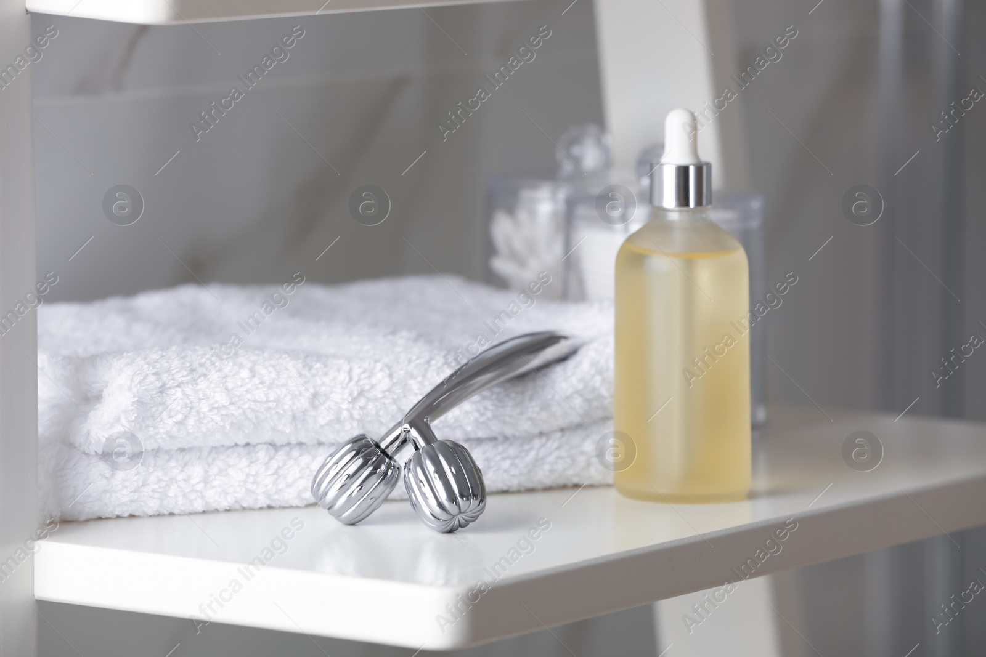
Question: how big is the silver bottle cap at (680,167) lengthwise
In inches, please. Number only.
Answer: 1.7

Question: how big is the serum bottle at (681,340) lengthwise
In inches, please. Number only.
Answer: 6.9

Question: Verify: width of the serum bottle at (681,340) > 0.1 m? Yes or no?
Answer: no

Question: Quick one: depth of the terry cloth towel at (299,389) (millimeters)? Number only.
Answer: 688

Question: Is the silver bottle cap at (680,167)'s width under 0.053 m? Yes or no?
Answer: yes

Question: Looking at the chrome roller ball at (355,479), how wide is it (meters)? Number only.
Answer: 0.034

